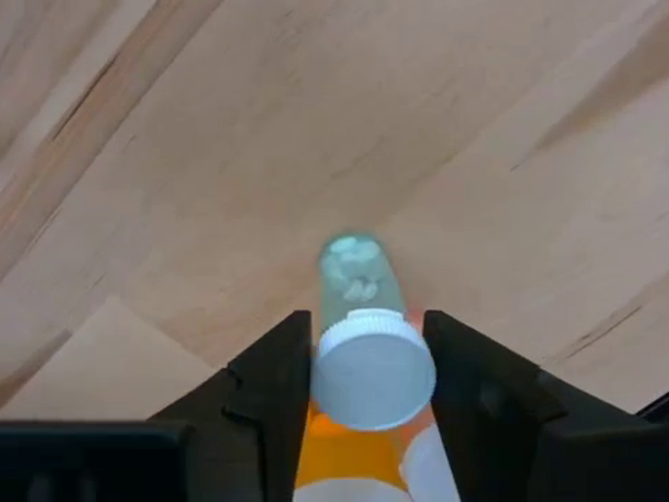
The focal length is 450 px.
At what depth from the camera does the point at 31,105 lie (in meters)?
0.13

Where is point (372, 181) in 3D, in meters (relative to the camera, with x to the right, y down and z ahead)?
(0.012, -0.022, 0.143)

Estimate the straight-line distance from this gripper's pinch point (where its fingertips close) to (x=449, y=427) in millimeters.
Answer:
28

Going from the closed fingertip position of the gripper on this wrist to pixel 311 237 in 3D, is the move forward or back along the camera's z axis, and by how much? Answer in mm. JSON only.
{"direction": "forward", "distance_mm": 40}

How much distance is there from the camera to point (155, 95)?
12.9 centimetres

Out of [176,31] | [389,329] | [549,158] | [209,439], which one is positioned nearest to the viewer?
[209,439]

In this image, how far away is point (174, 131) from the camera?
13.3 cm

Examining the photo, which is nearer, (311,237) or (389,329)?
(389,329)

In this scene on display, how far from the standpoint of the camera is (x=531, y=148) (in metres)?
0.14

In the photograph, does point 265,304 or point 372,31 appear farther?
point 265,304

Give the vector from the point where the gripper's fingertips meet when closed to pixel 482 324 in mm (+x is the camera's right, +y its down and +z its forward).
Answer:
(45, 7, 58)

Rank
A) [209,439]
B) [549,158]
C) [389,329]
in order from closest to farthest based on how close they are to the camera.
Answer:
[209,439] → [389,329] → [549,158]

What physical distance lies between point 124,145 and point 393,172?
82 mm

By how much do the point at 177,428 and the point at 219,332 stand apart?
0.13 meters

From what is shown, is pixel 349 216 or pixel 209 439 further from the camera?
pixel 349 216

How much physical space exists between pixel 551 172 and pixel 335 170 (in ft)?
0.23

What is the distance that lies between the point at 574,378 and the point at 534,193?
0.08 meters

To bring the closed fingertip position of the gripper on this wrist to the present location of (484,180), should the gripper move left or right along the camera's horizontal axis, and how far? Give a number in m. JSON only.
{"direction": "right", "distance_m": 0.038}

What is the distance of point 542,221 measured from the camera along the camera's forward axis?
15.2cm

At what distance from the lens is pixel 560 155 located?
143 millimetres

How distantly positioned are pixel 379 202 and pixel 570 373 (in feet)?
0.35

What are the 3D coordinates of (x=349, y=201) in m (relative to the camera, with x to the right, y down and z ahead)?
(0.005, -0.016, 0.145)

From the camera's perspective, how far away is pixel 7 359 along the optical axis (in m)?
0.16

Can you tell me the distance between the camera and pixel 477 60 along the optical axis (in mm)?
130

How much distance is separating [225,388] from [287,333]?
2.4 cm

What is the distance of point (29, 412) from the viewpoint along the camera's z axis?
173 mm

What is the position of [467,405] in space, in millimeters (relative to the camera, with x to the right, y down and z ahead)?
(24, 28, 81)
